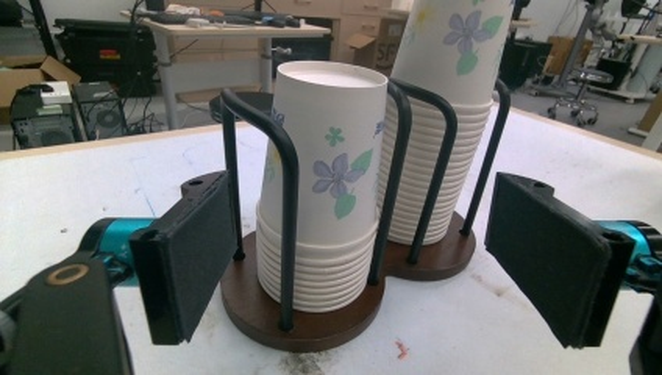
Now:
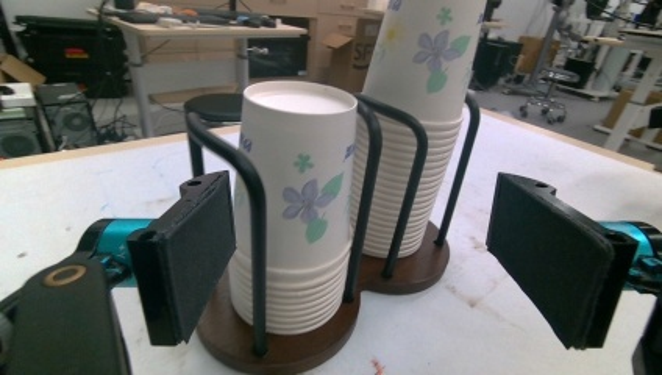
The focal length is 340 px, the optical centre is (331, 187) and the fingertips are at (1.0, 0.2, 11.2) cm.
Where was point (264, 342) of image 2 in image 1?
[290, 318]
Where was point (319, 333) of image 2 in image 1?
[344, 312]
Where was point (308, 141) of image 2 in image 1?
[340, 114]
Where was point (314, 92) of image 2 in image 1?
[345, 72]
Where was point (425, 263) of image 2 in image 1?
[450, 251]
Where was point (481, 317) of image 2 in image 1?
[508, 306]
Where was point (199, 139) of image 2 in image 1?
[234, 111]
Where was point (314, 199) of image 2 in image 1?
[344, 173]
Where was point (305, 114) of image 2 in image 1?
[338, 87]
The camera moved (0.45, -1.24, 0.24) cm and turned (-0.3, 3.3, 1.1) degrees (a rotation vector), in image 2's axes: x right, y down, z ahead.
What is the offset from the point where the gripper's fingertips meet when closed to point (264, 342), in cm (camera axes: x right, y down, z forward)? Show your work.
Match in image 1: (290, 318)
Lens distortion: small
Corrected for the turn = (290, 318) rotated by (0.3, -3.3, -1.1) degrees = (273, 318)
Shift in y = 318 - 342 = -24 px
Pixels from centre = 318 - 187 = 131 px
Depth = (focal length * move down - pixels from centre * move ahead) / shift = (340 * (-1.24) - 131 * 0.24) / (-24) = (-421.6 - 31.44) / (-24) = -453.04 / (-24) = 18.9 cm
Right of the camera = (x - centre x) * depth / focal length = (264 - 331) * 18.9 / 340 = -3.7 cm
Down from the camera = (y - centre y) * depth / focal length = (342 - 187) * 18.9 / 340 = 8.6 cm
From the fingertips = (right, down, depth) - fingertips = (-3.7, 8.6, 18.9) - (1.0, 0.2, 11.2) = (-4.7, 8.4, 7.7) cm
Is that point where the fingertips would close? no
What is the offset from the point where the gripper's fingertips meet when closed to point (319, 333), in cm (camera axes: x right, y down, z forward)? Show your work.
Match in image 1: (344, 312)
Lens distortion: small
Corrected for the turn = (344, 312) rotated by (0.3, -3.3, -1.1) degrees = (327, 310)
Shift in y = 310 - 333 = -23 px
Pixels from centre = 310 - 187 = 123 px
Depth = (focal length * move down - pixels from centre * move ahead) / shift = (340 * (-1.24) - 123 * 0.24) / (-23) = (-421.6 - 29.52) / (-23) = -451.12 / (-23) = 19.6 cm
Right of the camera = (x - centre x) * depth / focal length = (319 - 331) * 19.6 / 340 = -0.7 cm
Down from the camera = (y - centre y) * depth / focal length = (333 - 187) * 19.6 / 340 = 8.4 cm
From the fingertips = (right, down, depth) - fingertips = (-0.7, 8.4, 19.6) - (1.0, 0.2, 11.2) = (-1.7, 8.2, 8.4) cm
Is that point where the fingertips would close? no
